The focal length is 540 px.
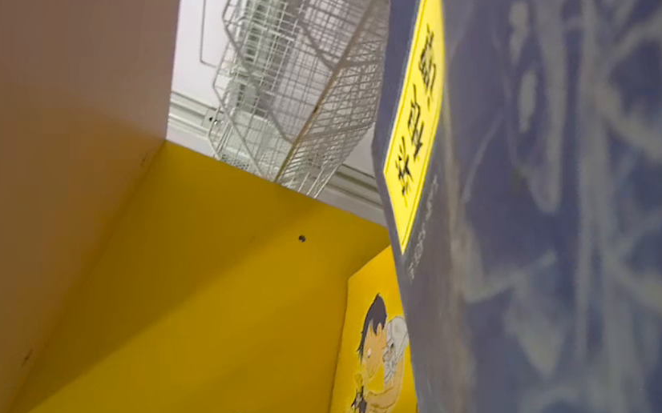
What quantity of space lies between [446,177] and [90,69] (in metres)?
0.219

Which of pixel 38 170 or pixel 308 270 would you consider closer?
pixel 38 170

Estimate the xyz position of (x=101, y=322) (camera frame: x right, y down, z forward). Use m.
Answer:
(-0.140, 0.068, 0.423)

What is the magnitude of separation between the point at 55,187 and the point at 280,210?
199mm

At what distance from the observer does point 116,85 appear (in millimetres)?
312

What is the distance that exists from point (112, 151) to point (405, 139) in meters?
0.259

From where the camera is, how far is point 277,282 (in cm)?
45.8

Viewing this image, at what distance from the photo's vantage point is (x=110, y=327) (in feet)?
1.388

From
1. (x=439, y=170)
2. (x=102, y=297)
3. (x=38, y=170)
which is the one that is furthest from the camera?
(x=102, y=297)

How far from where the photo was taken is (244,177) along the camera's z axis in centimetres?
47.9

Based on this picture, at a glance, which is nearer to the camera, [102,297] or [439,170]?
[439,170]

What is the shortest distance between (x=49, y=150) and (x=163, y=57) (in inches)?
4.64

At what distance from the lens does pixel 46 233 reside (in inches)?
12.46

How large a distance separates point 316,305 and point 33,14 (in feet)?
0.981

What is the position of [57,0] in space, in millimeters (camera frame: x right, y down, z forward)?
(-91, -69, 217)

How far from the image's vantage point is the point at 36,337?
1.246 ft

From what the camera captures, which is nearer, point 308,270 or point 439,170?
point 439,170

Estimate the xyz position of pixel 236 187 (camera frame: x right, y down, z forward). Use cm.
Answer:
(-6.9, -1.7, 47.5)

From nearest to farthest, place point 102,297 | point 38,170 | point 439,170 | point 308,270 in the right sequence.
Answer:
point 439,170 < point 38,170 < point 102,297 < point 308,270

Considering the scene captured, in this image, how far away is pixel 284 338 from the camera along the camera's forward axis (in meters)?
0.446

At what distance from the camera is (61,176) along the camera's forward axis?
0.989 feet

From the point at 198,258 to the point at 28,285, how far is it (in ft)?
0.445

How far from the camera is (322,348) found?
1.478ft
